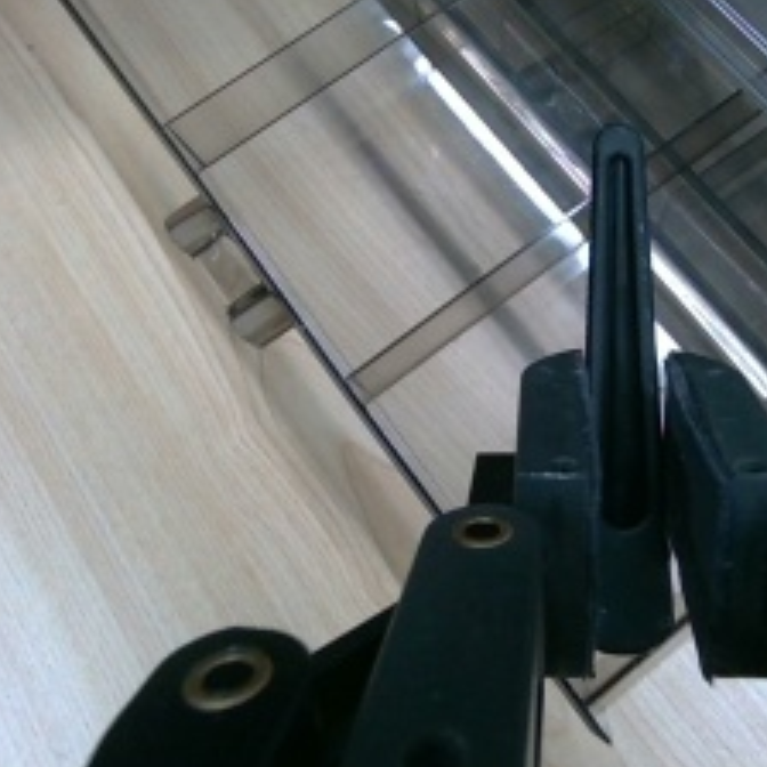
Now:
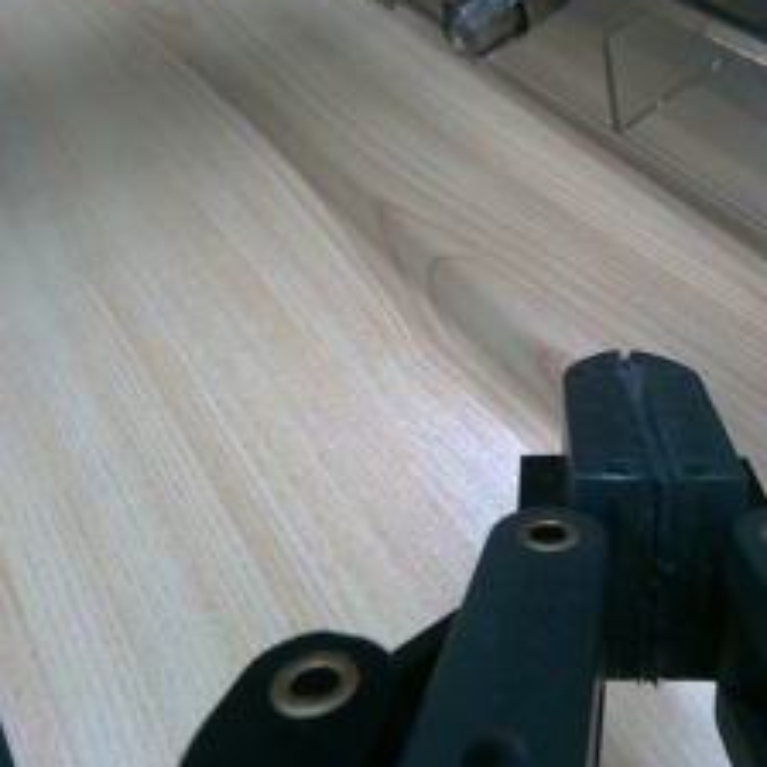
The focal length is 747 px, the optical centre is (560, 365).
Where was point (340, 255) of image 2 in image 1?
[183, 321]
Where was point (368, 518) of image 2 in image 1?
[198, 579]
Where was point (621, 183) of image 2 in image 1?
[434, 276]
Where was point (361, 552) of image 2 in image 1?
[192, 607]
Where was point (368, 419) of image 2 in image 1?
[201, 491]
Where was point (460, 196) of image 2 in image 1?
[293, 270]
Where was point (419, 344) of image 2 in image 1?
[247, 424]
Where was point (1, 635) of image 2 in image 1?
out of view
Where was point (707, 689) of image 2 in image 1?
hidden
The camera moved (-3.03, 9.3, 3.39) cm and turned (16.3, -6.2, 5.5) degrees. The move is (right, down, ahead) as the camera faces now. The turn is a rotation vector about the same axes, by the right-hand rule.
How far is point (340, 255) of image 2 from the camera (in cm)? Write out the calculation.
Same point in image 1: (183, 321)
Lens distortion: small
Without the rotation = (183, 321) rotated by (-16.3, 6.2, -5.5) degrees = (278, 566)
Disparity in y = 566 - 255 = 311 px
Pixels from centre = 566 - 365 = 201 px
Depth = (focal length * move down - pixels from centre * move ahead) / disparity = (747 * 9.3 - 201 * 3.39) / 311 = (6947.1 - 681.39) / 311 = 6265.71 / 311 = 20.1 cm
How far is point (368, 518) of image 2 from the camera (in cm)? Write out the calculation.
Same point in image 1: (198, 579)
Lens distortion: small
Without the rotation = (198, 579) rotated by (-16.3, 6.2, -5.5) degrees = (286, 855)
Disparity in y = 855 - 518 = 337 px
Pixels from centre = 855 - 365 = 490 px
Depth = (focal length * move down - pixels from centre * move ahead) / disparity = (747 * 9.3 - 490 * 3.39) / 337 = (6947.1 - 1661.1) / 337 = 5286 / 337 = 15.7 cm
